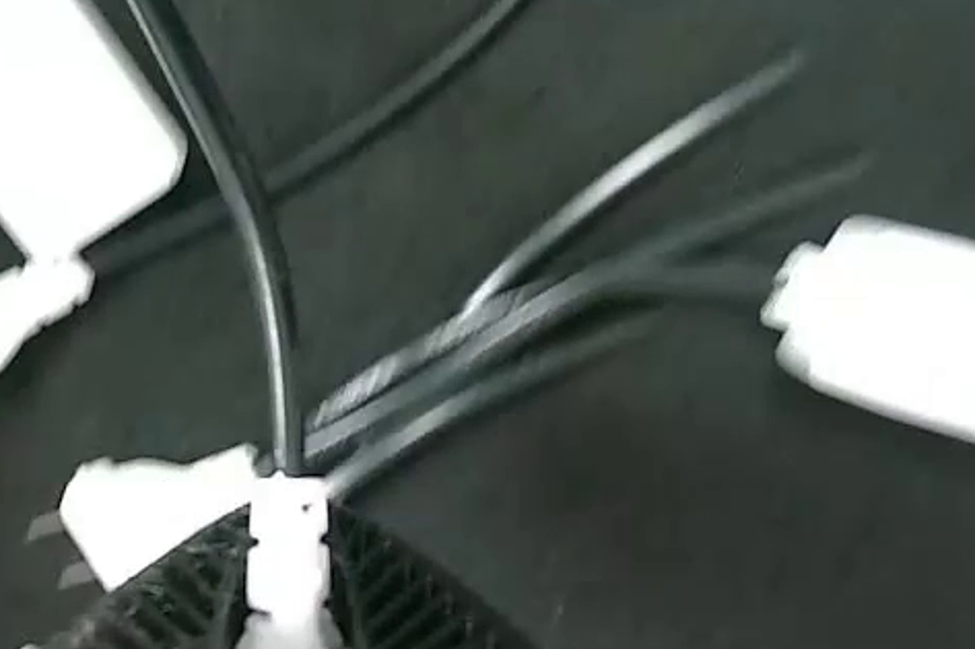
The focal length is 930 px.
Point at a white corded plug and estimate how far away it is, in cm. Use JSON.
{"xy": [899, 322], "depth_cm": 16.5}
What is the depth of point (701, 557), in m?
0.200
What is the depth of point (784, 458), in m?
0.193
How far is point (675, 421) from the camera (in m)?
0.190
